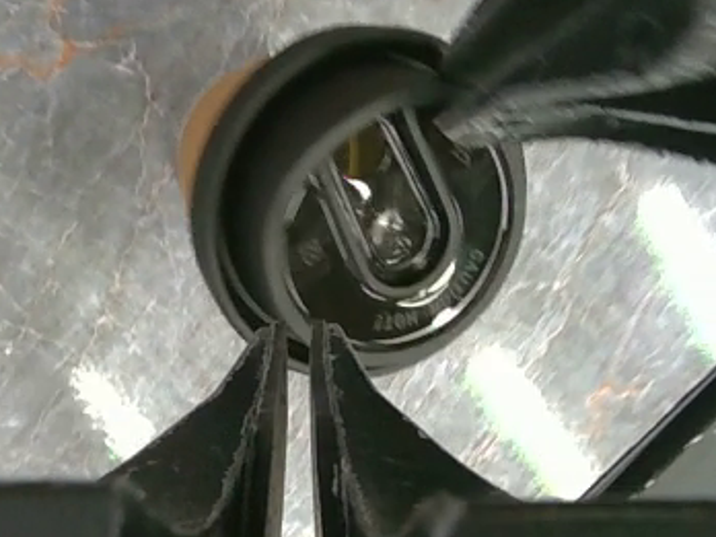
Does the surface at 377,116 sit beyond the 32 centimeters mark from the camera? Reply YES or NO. NO.
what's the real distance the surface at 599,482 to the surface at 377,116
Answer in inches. 11.1 inches.
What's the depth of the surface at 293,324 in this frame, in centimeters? 18.3 centimeters.
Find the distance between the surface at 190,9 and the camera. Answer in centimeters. 25.6 centimeters.
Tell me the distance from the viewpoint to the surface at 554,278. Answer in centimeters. 34.8 centimeters.
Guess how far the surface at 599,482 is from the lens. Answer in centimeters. 39.5 centimeters.
